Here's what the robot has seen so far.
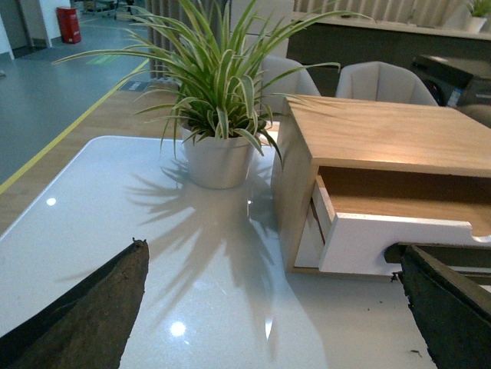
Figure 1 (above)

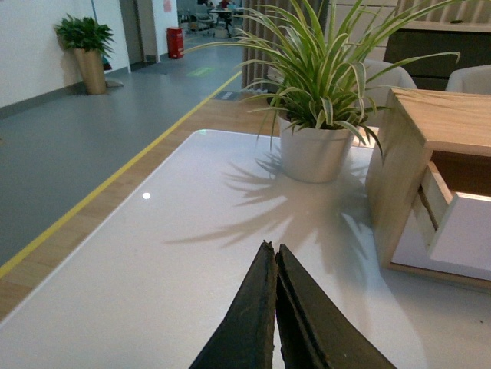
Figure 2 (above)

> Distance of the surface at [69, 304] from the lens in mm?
401 millimeters
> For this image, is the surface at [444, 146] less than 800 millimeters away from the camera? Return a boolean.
True
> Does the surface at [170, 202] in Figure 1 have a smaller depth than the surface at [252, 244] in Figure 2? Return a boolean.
False
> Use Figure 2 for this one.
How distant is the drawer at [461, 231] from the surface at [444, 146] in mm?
109 millimeters
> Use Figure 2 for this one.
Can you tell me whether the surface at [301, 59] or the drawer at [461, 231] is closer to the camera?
The drawer at [461, 231]
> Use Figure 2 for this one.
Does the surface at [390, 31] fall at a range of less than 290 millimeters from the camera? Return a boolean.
False
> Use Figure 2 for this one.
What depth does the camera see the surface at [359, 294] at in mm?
425 millimeters
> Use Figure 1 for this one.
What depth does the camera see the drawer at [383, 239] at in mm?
312 millimeters
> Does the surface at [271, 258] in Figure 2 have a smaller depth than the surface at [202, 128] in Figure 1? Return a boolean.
True
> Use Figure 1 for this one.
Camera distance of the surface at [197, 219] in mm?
591 millimeters
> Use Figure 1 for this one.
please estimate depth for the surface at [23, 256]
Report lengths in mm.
479 millimeters
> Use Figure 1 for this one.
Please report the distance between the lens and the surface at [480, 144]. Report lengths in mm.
460 millimeters
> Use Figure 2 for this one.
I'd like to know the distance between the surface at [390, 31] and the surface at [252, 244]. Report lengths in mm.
448 millimeters
